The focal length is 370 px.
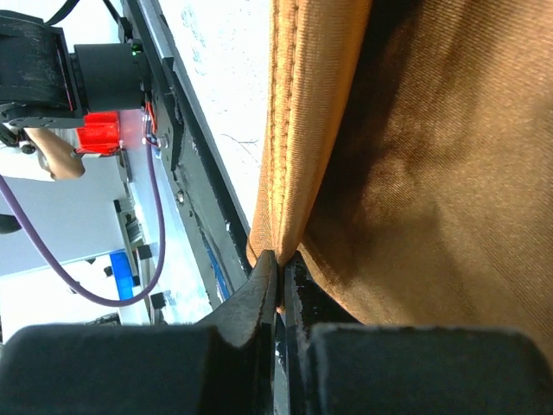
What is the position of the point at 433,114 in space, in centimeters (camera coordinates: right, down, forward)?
(4.2, -2.5, 9.8)

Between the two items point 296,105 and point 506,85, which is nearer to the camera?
point 506,85

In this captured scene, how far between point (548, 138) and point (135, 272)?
2265 mm

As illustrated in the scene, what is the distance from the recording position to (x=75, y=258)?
2070 mm

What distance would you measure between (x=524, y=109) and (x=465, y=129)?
0.58 inches

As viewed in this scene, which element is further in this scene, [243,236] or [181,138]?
[181,138]

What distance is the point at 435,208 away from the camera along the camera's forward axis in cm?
10.4

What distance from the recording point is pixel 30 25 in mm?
307

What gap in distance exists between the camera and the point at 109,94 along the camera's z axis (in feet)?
1.160

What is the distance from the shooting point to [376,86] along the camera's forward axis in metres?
0.112

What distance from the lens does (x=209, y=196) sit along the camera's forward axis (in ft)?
0.963

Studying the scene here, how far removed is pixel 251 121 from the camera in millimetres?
198

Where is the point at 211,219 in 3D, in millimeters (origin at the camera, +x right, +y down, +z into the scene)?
(-52, 9, 301)

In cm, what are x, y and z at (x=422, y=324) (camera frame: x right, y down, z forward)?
(4.8, 3.9, 12.1)

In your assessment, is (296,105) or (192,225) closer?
(296,105)

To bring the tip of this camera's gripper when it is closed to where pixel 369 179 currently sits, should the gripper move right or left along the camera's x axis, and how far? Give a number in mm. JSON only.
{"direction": "right", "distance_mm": 29}

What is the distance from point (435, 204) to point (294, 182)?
43mm

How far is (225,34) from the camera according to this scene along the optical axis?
0.669 feet

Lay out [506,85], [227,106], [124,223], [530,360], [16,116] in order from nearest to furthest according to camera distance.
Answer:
1. [530,360]
2. [506,85]
3. [227,106]
4. [16,116]
5. [124,223]

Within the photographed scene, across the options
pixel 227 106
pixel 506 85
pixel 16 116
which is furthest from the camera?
pixel 16 116

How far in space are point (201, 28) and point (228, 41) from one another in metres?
0.045

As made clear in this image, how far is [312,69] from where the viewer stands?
0.329 ft

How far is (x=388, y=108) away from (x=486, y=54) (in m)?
0.032

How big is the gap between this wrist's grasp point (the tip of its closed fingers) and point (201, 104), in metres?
0.162

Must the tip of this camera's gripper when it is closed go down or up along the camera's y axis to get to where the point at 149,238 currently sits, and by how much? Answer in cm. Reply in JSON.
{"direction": "down", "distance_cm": 4.2}

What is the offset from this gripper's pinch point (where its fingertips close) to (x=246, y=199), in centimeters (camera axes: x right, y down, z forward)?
(-2.0, -2.5, 7.8)

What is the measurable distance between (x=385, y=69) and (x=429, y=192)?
38mm
